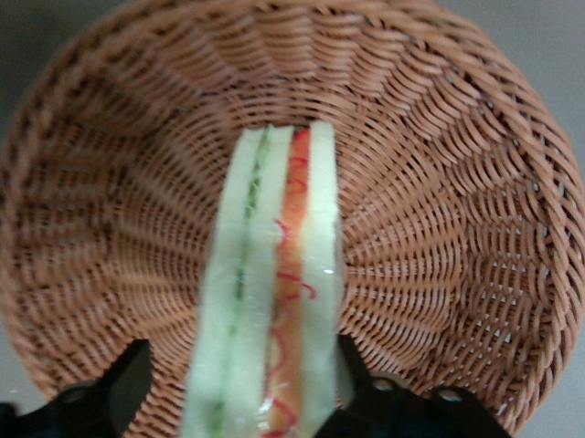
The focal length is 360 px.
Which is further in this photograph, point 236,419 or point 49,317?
point 49,317

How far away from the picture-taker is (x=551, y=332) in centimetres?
17.0

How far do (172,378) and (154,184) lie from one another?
0.132m

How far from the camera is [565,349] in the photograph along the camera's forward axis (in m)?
0.172

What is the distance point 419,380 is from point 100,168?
0.228 meters

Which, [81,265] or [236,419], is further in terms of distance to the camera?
[81,265]

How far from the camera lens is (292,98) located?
0.615ft

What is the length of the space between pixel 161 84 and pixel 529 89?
6.48 inches

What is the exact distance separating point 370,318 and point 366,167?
3.70 inches

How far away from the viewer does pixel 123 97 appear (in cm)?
17.0

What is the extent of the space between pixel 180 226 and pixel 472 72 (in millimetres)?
167

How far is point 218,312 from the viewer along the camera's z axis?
0.132m

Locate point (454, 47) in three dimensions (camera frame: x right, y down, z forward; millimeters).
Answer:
(63, -70, 140)

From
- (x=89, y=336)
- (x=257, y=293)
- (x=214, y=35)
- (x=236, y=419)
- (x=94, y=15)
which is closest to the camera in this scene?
(x=236, y=419)

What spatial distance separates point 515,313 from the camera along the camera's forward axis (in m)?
0.185

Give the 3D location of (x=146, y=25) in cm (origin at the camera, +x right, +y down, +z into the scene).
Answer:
(-6.1, -8.2, 14.5)

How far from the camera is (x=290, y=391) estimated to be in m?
0.117

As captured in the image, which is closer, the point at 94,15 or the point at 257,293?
the point at 257,293

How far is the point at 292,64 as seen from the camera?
0.174m

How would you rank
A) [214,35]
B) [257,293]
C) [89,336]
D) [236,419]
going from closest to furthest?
[236,419] < [257,293] < [214,35] < [89,336]

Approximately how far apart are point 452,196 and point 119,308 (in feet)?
0.709

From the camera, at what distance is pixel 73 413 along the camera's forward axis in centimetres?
9.9

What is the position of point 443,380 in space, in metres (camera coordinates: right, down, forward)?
(0.091, 0.096, 0.216)
